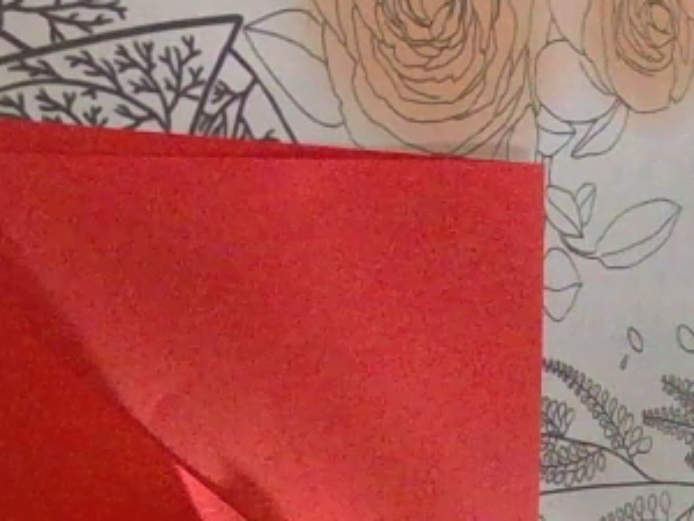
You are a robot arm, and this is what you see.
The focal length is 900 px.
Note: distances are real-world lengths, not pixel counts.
Could you work out the distance between the spot at pixel (93,225) and the spot at pixel (646,228)?
8.7cm
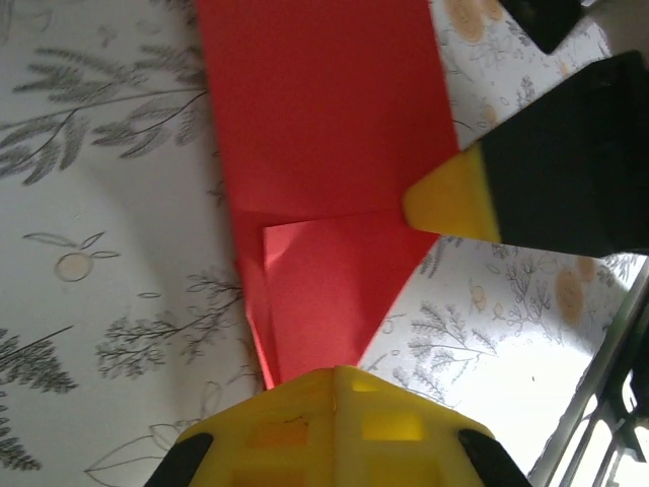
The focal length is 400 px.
Could you work out the distance between the spot at pixel (258,112) and the spot at pixel (549,168)?
10.2cm
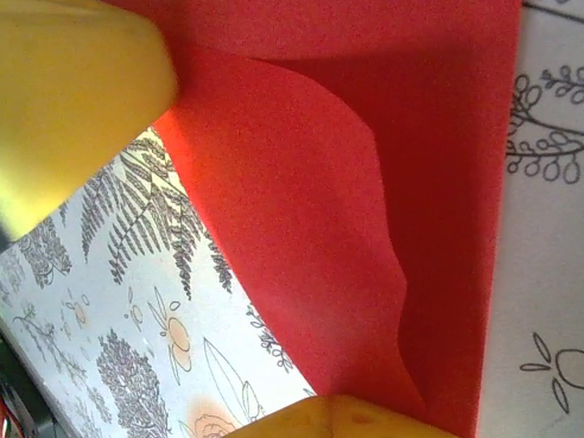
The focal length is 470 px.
Could you work out the distance between the spot at pixel (486,435) and the spot at pixel (91,267)?
14.5cm
